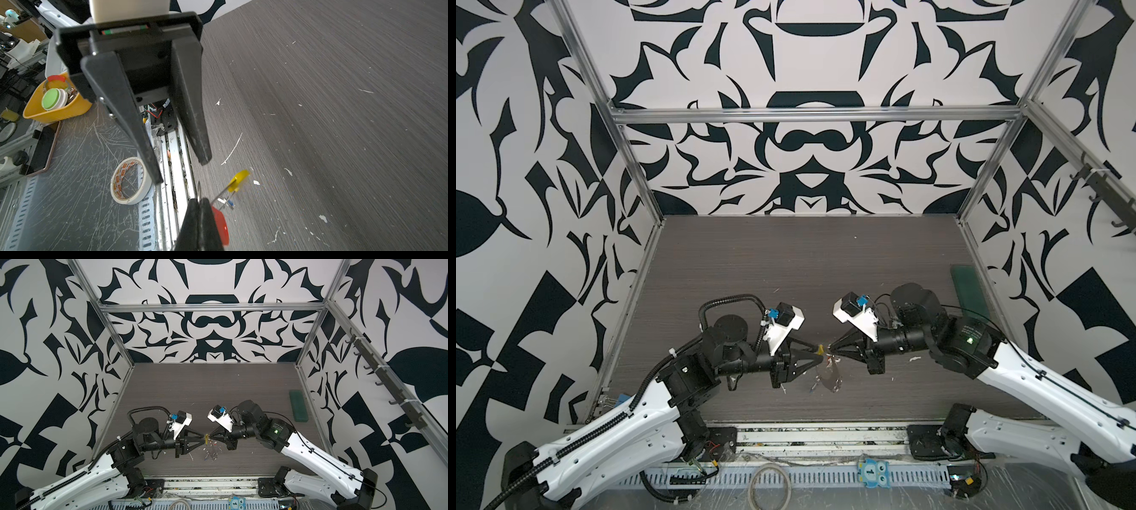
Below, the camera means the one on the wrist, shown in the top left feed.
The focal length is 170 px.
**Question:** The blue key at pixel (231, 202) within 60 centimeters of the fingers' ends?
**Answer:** yes

